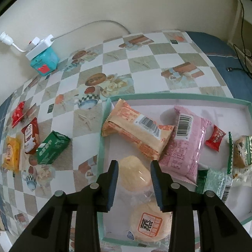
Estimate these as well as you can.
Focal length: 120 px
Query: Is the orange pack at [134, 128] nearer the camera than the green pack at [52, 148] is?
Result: yep
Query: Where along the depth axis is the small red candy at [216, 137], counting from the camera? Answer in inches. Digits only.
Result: 5.8
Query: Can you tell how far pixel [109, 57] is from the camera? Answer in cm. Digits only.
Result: 28.3
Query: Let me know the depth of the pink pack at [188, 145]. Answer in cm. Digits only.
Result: 13.0
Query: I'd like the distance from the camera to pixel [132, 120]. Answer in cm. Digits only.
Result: 15.3
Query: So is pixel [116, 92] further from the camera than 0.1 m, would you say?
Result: yep
